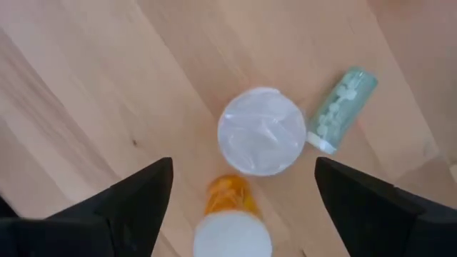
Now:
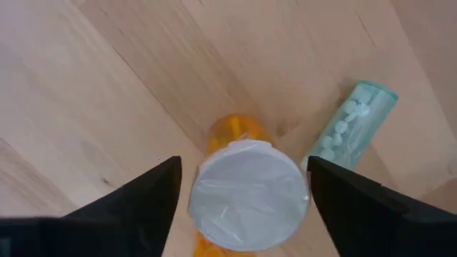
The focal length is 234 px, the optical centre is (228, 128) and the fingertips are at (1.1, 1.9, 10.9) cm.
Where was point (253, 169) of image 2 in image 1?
[266, 105]
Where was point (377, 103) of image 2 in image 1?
[361, 88]
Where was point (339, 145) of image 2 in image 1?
[331, 122]
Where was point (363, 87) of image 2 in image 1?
[351, 75]
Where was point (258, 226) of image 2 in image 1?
[266, 152]
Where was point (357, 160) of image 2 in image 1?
[344, 131]
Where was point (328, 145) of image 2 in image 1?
[323, 122]
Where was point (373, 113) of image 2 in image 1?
[358, 96]
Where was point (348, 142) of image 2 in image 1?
[339, 119]
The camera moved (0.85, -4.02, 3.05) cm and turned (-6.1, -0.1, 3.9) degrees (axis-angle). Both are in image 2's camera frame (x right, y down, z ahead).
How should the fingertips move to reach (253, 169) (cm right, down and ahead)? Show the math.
In image 1: (266, 105)
Lens distortion: small
Without the rotation = (266, 105) rotated by (6.1, 0.1, -3.9) degrees = (265, 77)
Parallax in y = 77 - 169 = -92 px
Pixels from centre = 77 - 128 = -51 px
Depth = (focal length * move down - pixels from centre * move ahead) / parallax = (234 * (-4.02) - (-51) * 3.05) / (-92) = (-940.68 - (-155.55)) / (-92) = -785.13 / (-92) = 8.5 cm
Right of the camera = (x - centre x) * depth / focal length = (253 - 228) * 8.5 / 234 = 0.9 cm
Down from the camera = (y - centre y) * depth / focal length = (169 - 128) * 8.5 / 234 = 1.5 cm
Offset = (right, down, depth) - fingertips = (0.9, 1.5, 8.5) - (1.1, 1.9, 10.9) = (-0.2, -0.4, -2.4) cm
Would the fingertips close on that exact spot? maybe
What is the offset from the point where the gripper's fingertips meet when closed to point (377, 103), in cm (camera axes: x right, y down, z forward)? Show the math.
In image 1: (361, 88)
Lens distortion: small
Without the rotation = (361, 88) rotated by (6.1, 0.1, -3.9) degrees = (361, 52)
Parallax in y = 52 - 103 = -51 px
Pixels from centre = 52 - 128 = -76 px
Depth = (focal length * move down - pixels from centre * move ahead) / parallax = (234 * (-4.02) - (-76) * 3.05) / (-51) = (-940.68 - (-231.8)) / (-51) = -708.88 / (-51) = 13.9 cm
Right of the camera = (x - centre x) * depth / focal length = (377 - 228) * 13.9 / 234 = 8.9 cm
Down from the camera = (y - centre y) * depth / focal length = (103 - 128) * 13.9 / 234 = -1.5 cm
Offset = (right, down, depth) - fingertips = (8.9, -1.5, 13.9) - (1.1, 1.9, 10.9) = (7.8, -3.4, 3.0) cm
Would the fingertips close on that exact spot? no
